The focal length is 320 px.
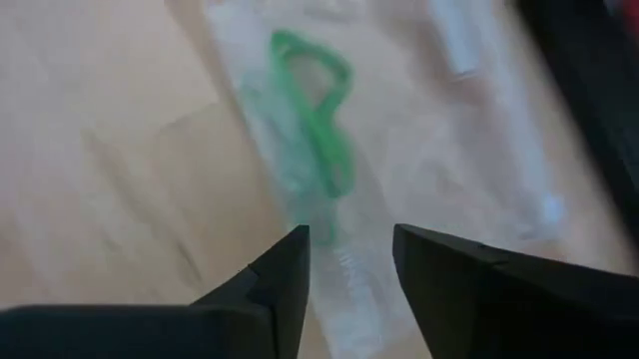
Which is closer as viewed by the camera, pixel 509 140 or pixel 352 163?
pixel 352 163

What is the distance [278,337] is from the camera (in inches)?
2.67

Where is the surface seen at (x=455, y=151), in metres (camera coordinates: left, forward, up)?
(-0.075, 0.180, 0.017)

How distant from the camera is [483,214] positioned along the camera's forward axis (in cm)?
18.2

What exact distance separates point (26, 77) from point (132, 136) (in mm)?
40

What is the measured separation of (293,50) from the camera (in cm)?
15.3

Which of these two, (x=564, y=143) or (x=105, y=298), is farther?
(x=564, y=143)

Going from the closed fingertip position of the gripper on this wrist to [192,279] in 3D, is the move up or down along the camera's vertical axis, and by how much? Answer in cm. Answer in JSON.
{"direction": "down", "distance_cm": 2.1}

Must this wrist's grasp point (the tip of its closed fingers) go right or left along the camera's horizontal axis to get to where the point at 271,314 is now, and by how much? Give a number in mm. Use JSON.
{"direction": "left", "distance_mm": 20}

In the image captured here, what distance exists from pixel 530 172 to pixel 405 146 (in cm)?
9.1

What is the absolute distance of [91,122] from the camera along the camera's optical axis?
123mm

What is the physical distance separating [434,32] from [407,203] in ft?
0.329

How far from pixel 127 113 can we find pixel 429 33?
159mm

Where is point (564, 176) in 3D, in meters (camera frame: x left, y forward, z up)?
(-0.158, 0.208, 0.003)

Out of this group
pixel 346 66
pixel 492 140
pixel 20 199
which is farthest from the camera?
pixel 492 140

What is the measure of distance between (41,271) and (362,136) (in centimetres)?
14.0

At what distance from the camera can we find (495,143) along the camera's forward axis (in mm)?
190

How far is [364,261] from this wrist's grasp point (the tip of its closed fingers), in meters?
0.050

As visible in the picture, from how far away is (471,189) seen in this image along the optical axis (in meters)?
0.181

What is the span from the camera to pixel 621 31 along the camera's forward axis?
0.207m

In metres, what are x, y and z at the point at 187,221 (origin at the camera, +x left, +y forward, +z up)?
(0.054, 0.131, -0.016)

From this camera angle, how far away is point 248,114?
14.3 centimetres

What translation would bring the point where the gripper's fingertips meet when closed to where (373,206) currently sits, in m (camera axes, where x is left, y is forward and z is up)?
(-0.015, 0.050, 0.006)

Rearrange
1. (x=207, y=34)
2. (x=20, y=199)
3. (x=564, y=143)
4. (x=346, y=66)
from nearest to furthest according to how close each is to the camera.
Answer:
(x=20, y=199) → (x=207, y=34) → (x=346, y=66) → (x=564, y=143)

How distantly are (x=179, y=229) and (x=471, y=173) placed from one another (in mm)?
153

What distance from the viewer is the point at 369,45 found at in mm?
168

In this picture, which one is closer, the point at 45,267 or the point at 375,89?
the point at 45,267
